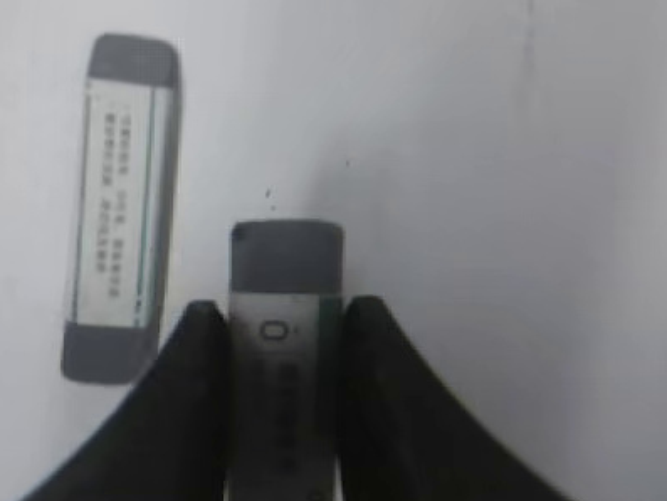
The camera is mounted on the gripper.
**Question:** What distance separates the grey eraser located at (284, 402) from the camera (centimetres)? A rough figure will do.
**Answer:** 10 cm

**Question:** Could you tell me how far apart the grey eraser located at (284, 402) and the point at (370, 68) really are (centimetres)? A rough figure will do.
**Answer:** 7 cm

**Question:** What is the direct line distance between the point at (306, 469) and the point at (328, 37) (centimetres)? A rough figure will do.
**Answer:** 8 cm

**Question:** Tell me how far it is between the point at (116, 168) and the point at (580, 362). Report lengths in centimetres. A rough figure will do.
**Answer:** 10 cm

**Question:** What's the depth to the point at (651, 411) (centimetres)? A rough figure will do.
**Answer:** 17 cm

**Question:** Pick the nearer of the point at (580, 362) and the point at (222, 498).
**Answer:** the point at (222, 498)

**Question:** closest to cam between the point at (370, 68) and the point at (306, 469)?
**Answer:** the point at (306, 469)

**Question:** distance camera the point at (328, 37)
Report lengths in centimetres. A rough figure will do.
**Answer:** 15 cm

